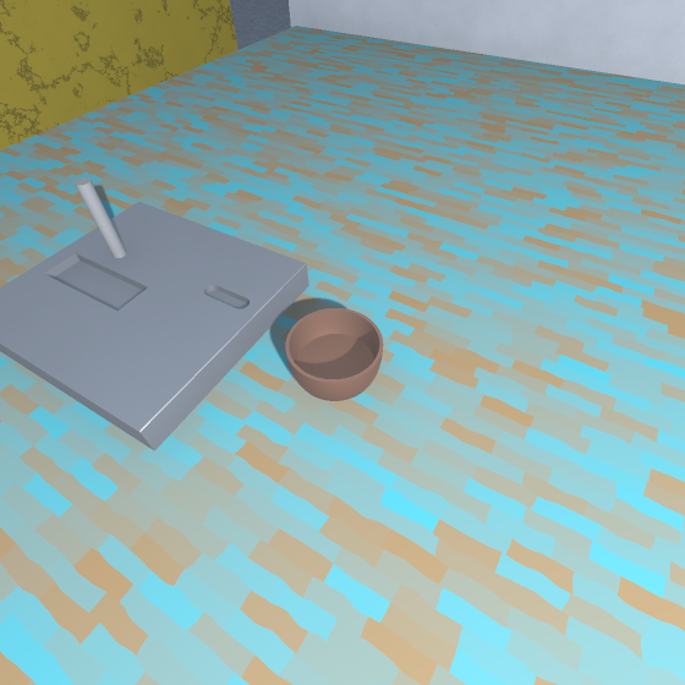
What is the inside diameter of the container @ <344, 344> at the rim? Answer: approximately 52 millimeters
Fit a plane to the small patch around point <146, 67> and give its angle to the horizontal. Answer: approximately 90°
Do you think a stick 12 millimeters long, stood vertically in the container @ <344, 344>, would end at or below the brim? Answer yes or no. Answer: yes
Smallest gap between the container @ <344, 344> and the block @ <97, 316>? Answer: approximately 28 millimeters
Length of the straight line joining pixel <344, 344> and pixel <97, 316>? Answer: approximately 156 millimeters
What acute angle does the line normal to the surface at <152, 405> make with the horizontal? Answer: approximately 90°
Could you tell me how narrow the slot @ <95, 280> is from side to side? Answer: approximately 26 millimeters
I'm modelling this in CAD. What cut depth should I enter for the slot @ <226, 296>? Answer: approximately 5 millimeters
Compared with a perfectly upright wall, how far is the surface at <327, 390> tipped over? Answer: approximately 5°
